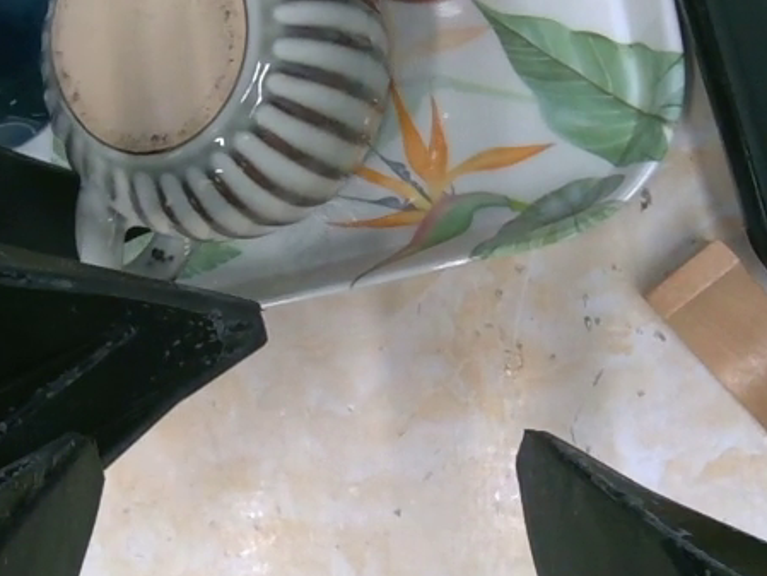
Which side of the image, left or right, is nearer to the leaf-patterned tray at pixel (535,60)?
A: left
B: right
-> B
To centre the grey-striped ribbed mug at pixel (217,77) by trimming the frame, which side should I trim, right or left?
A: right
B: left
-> A
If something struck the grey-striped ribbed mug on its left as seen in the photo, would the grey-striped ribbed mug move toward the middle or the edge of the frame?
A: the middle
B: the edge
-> A
